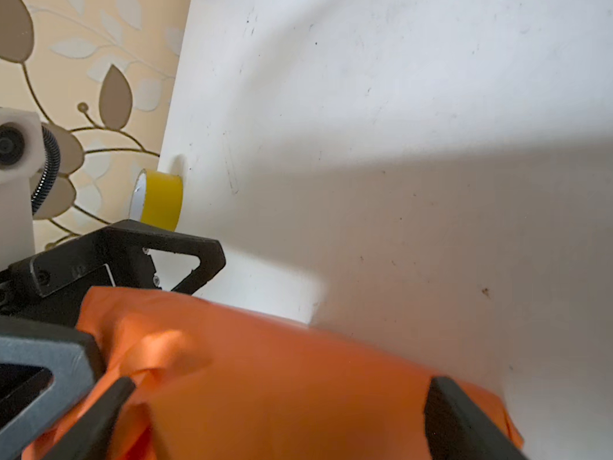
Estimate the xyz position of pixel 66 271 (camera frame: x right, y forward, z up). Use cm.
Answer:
(-13.1, 20.8, -2.0)

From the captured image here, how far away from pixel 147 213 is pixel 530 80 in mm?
454

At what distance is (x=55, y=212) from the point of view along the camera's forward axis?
0.65 meters

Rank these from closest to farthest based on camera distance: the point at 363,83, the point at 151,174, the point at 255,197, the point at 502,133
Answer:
the point at 502,133 → the point at 363,83 → the point at 255,197 → the point at 151,174

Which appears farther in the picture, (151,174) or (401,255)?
(151,174)

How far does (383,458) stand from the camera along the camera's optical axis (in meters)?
0.12

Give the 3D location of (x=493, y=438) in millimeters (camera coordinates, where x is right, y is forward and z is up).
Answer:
(33, 76, -34)

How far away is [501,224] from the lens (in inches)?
6.38

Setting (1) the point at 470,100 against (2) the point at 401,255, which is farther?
(2) the point at 401,255

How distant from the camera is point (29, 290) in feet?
0.63

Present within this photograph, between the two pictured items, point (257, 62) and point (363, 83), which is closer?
point (363, 83)

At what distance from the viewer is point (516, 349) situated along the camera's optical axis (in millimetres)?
155

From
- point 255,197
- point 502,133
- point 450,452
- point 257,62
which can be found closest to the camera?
point 450,452

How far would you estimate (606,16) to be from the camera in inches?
5.36

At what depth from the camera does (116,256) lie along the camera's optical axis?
0.778 feet

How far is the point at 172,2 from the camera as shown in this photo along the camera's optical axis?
2.351 feet

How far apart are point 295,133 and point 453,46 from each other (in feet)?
0.46

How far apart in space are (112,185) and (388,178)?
0.63 m

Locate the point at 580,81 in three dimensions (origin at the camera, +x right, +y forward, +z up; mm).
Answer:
(99, 142, 51)

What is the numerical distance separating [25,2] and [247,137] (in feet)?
1.75

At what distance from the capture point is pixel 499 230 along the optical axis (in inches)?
6.39

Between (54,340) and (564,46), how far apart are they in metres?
0.21

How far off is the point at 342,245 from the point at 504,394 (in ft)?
0.35
